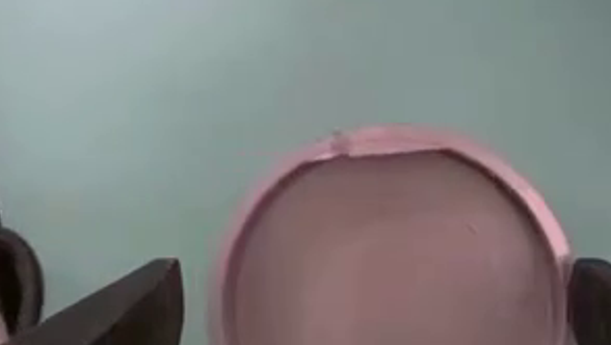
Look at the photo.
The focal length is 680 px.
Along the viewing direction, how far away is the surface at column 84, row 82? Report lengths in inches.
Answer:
Roughly 8.4 in.
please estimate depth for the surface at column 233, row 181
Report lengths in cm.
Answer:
Roughly 20.4 cm.
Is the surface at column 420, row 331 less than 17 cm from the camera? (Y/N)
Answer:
Y.
